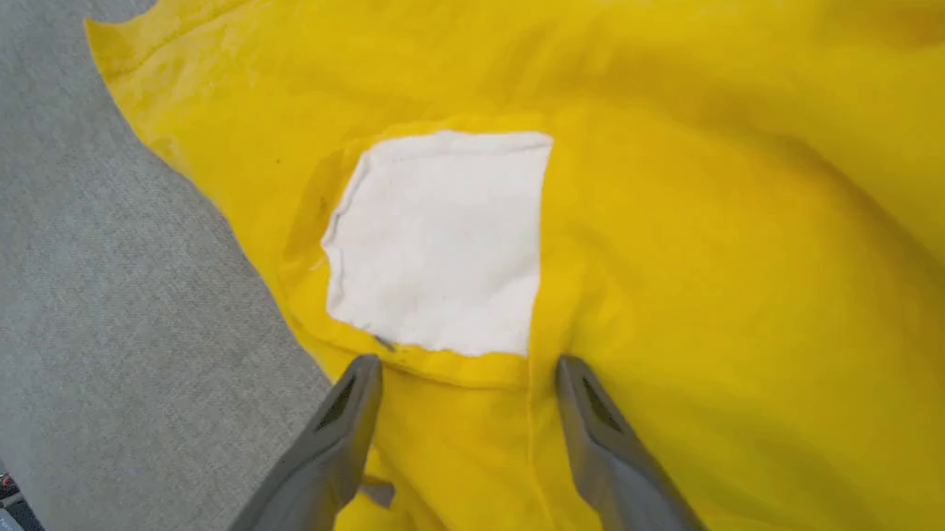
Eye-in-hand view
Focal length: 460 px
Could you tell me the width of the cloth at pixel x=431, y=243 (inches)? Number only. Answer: 2.3
